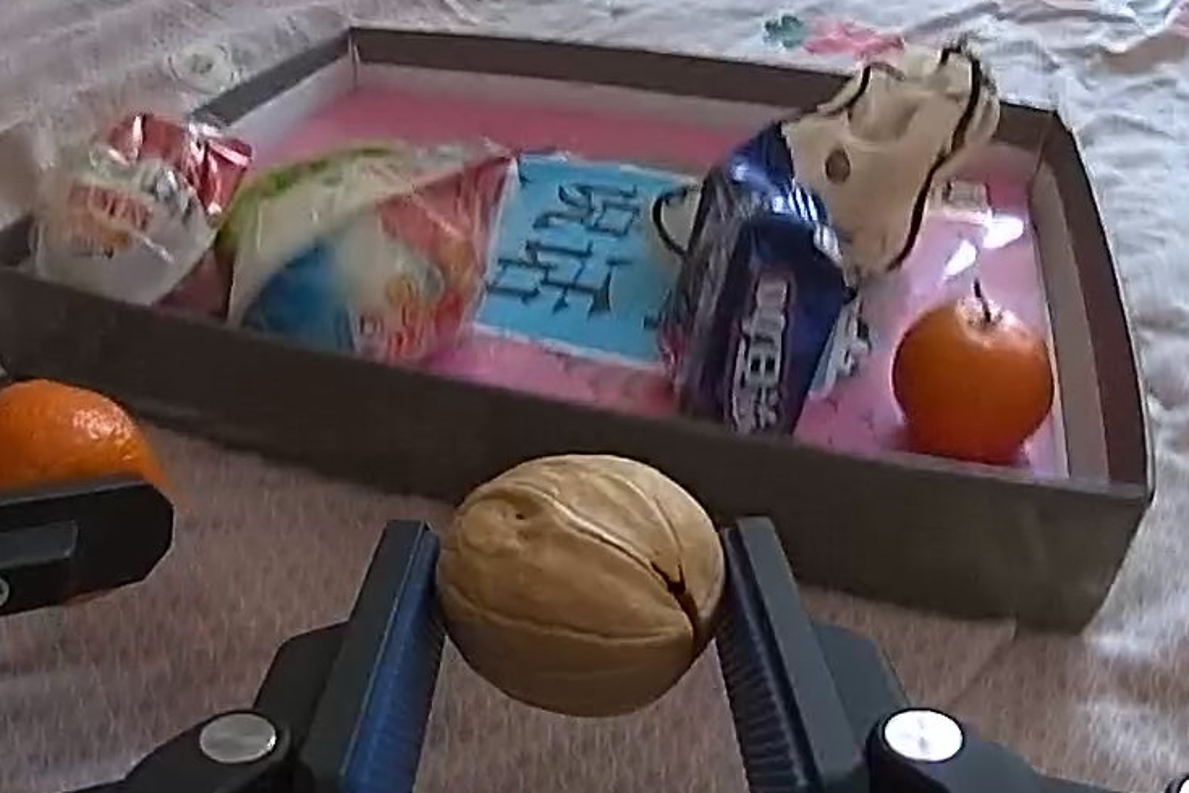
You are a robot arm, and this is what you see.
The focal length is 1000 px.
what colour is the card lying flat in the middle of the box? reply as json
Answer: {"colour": "blue"}
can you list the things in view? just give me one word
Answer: snacks
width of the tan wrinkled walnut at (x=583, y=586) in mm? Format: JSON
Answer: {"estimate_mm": 32}
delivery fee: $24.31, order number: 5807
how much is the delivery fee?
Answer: it's $24.31
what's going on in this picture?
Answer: a gripper is holding a walnut in front of a shallow box with some wrapped packages and a small orange fruit in it.
